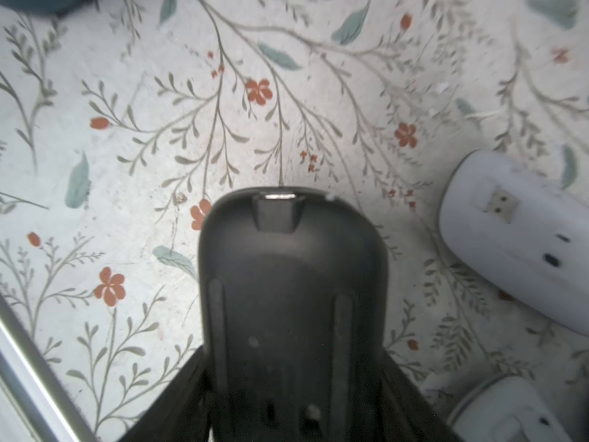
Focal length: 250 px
**Question:** Which is more close to camera, the white mouse at (547, 249) or point (103, 49)? Reply in plain English.
**Answer:** The white mouse at (547, 249) is in front.

**Question:** Which is more close to camera, point (361, 383) or point (56, 155)? Reply in plain English.
**Answer:** Point (361, 383) is in front.

**Question:** Which is more close to camera, point (347, 197) or point (243, 326)? Reply in plain English.
**Answer:** Point (243, 326) is in front.

